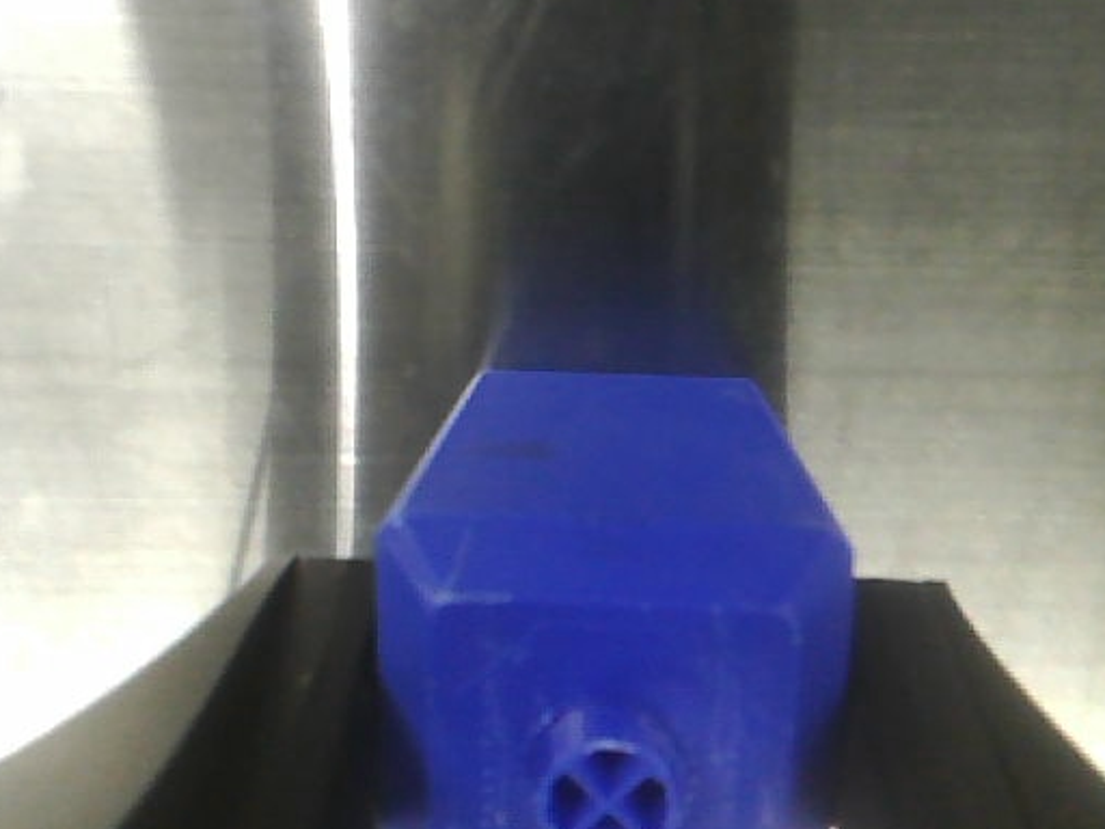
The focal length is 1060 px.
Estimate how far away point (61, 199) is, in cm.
15.5
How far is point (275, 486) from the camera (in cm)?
16.3
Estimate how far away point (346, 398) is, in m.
0.162
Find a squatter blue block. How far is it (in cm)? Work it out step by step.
Pixel: (618, 588)
Endpoints: (381, 647), (847, 663)
Apparent span = √((847 − 381)² + (663 − 647)²) = 466 px
Actual span ≈ 4.2 cm
Distance = focal length × actual span / apparent span = 1060 × 4.2 / 466 = 9.6 cm
